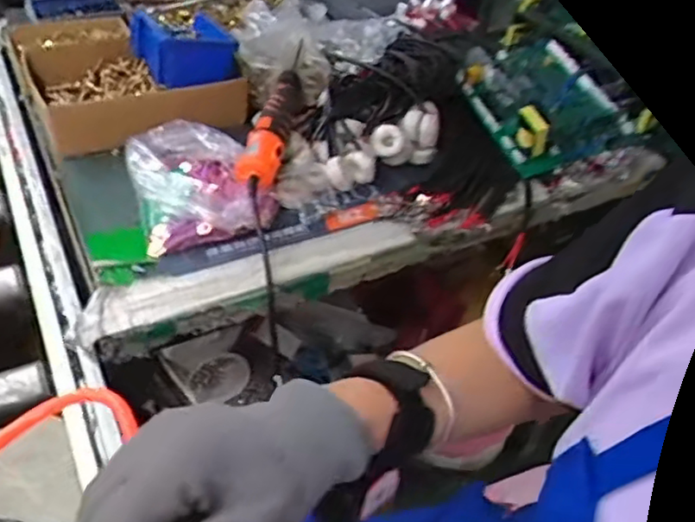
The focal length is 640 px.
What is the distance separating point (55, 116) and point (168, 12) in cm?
36.3

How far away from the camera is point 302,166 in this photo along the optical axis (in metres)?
0.79

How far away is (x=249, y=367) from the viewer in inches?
40.29

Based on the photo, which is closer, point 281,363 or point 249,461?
point 249,461

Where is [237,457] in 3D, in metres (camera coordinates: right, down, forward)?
(-0.049, 0.087, 0.286)

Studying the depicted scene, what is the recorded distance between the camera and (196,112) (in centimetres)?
83.3

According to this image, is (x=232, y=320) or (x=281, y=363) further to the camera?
(x=281, y=363)

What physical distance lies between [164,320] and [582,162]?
0.56 metres

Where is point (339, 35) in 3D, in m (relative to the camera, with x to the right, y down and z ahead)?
(-0.013, -0.365, 1.041)

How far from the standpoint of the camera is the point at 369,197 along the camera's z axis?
791 mm

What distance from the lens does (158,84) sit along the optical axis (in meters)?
0.85

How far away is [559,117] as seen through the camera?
84.0 centimetres

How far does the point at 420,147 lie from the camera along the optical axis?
821 millimetres

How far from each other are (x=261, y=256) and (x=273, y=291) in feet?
0.14

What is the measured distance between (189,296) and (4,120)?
48.8 cm

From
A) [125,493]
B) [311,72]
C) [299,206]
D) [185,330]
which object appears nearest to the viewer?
[125,493]

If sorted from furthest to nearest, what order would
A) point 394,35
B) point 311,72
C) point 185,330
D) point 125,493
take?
point 394,35
point 311,72
point 185,330
point 125,493

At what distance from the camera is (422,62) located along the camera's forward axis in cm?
98.7

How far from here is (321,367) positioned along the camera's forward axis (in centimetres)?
100.8

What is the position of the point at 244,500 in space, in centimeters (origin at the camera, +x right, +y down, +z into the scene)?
(-4.4, 10.3, 27.7)

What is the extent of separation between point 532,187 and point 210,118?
1.408 ft

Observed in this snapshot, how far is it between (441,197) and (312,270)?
17.9 cm

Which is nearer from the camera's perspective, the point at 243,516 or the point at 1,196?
the point at 243,516
